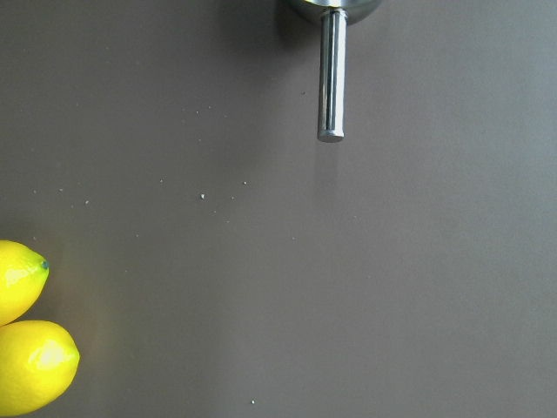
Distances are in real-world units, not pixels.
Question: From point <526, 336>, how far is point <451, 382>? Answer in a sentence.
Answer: The Euclidean distance from point <526, 336> to point <451, 382> measures 7.4 cm.

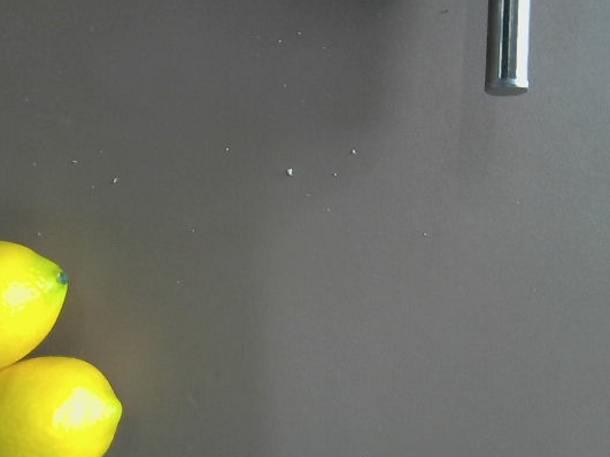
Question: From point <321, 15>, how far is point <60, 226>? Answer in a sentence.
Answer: The Euclidean distance from point <321, 15> to point <60, 226> measures 19.0 cm.

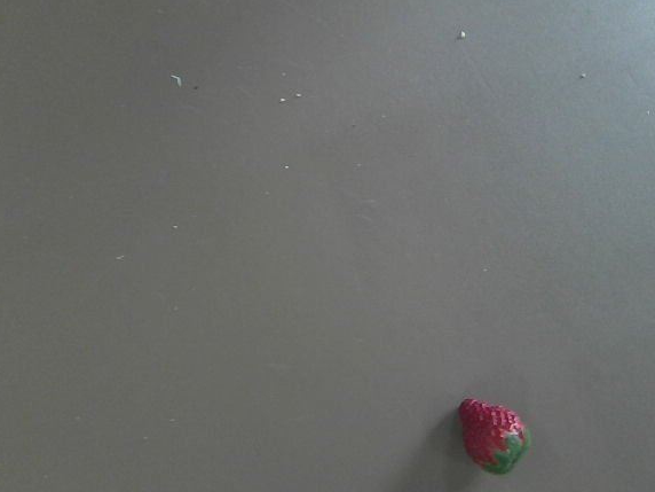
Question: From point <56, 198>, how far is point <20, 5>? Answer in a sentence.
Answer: The Euclidean distance from point <56, 198> to point <20, 5> measures 11.8 cm.

